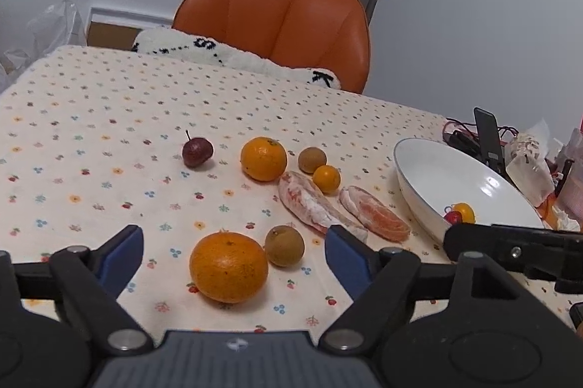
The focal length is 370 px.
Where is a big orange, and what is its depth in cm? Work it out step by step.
Location: (229, 267)
Edge pixels: (188, 260), (267, 275)
Span in pixels = sqrt((267 - 188)^2 + (275 - 260)^2) = 80 px
True span ≈ 4.4 cm
Depth = focal length * true span / span in pixels = 370 * 4.4 / 80 = 20.4 cm
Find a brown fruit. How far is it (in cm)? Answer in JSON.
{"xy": [284, 245], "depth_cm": 23.2}
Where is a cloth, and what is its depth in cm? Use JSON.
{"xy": [66, 130], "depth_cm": 30.9}
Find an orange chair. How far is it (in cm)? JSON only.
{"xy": [275, 25], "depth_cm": 89.4}
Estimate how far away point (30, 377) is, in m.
0.044
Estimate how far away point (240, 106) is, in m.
0.452
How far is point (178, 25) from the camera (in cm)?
84.9
